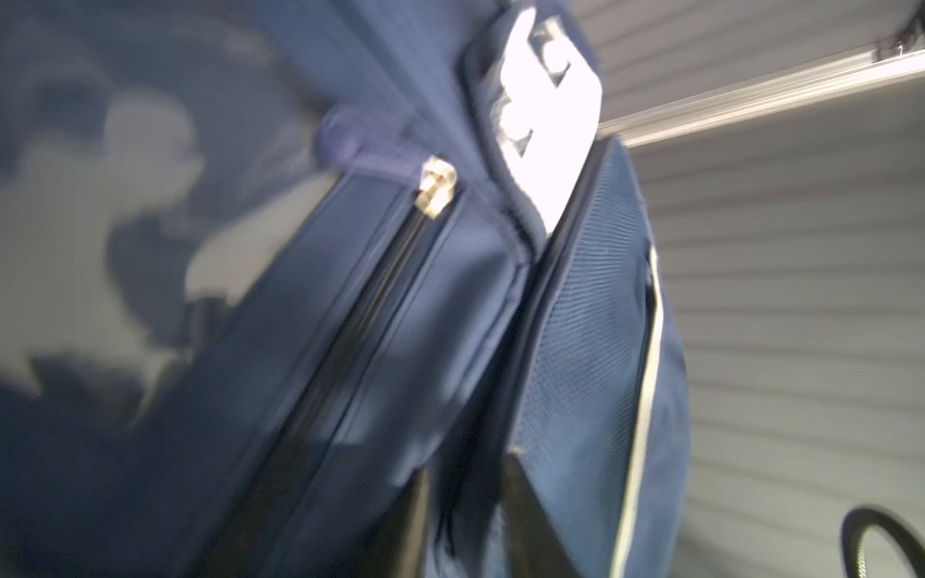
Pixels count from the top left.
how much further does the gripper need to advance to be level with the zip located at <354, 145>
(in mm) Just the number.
19
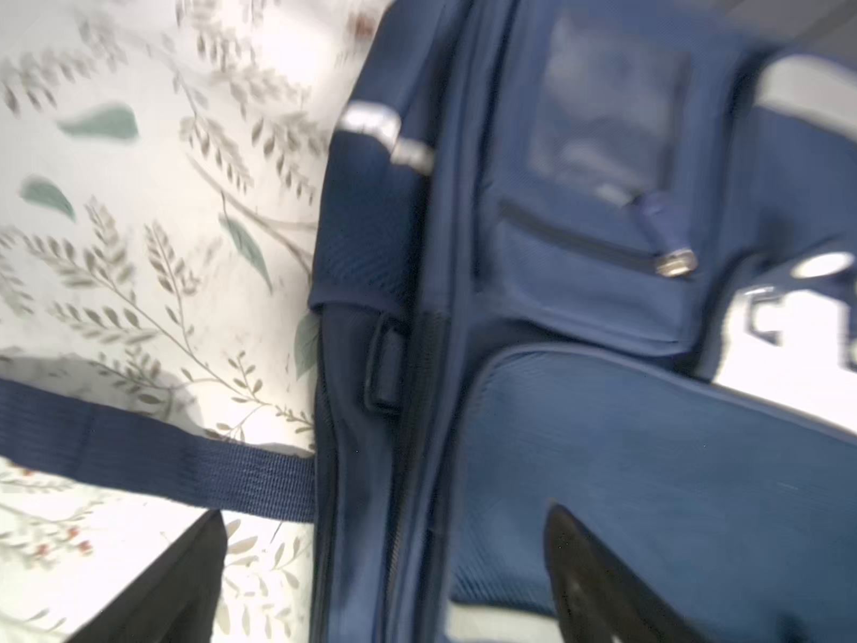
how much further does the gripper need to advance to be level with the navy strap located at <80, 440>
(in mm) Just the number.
35
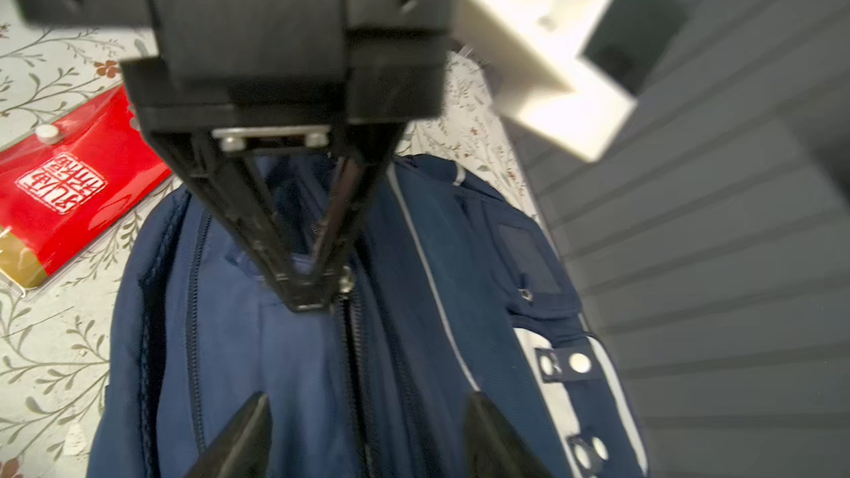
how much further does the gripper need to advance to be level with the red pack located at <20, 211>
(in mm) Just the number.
133
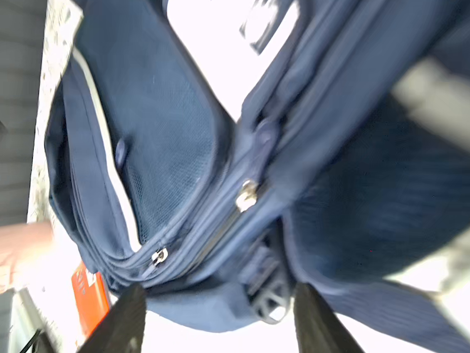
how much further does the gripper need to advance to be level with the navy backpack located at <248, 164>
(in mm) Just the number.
55
